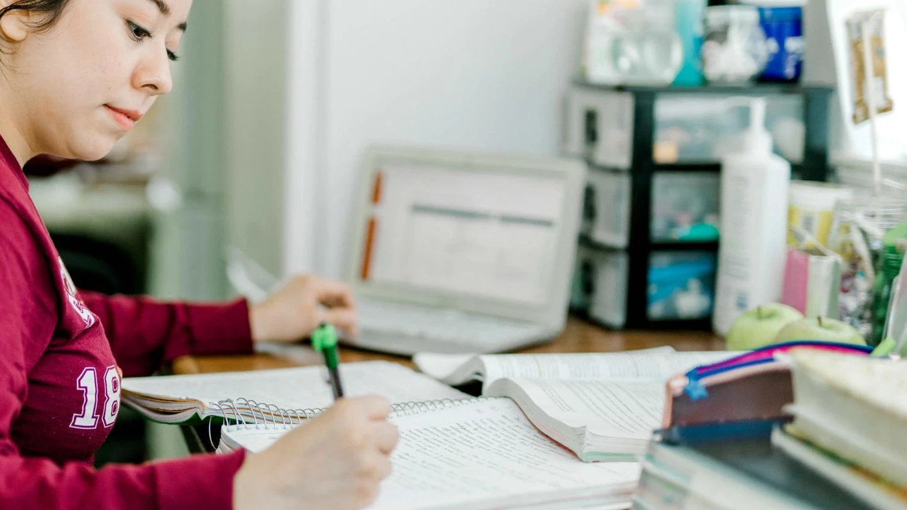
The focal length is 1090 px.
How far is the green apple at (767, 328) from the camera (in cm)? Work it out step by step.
Endpoints: (725, 341), (802, 314)
Real span ≈ 8.0 cm
Span in the image = √((802 − 725)² + (341 − 314)²) = 82 px
Depth = focal length × real span ÷ span in the image = 1090 × 8.0 ÷ 82 = 106.3 cm
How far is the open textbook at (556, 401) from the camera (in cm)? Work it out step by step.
Endpoints: (414, 361), (736, 353)
Real span ≈ 28.6 cm
Span in the image = √((736 − 414)² + (361 − 353)²) = 322 px
Depth = focal length × real span ÷ span in the image = 1090 × 28.6 ÷ 322 = 96.8 cm
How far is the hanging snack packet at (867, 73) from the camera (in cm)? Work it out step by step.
Endpoints: (864, 9), (871, 117)
Real span ≈ 11.6 cm
Span in the image = √((871 − 864)² + (117 − 9)²) = 108 px
Depth = focal length × real span ÷ span in the image = 1090 × 11.6 ÷ 108 = 117.1 cm
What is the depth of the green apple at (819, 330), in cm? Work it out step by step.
Endpoints: (775, 337), (865, 340)
Real span ≈ 8.3 cm
Span in the image = √((865 − 775)² + (340 − 337)²) = 90 px
Depth = focal length × real span ÷ span in the image = 1090 × 8.3 ÷ 90 = 100.5 cm
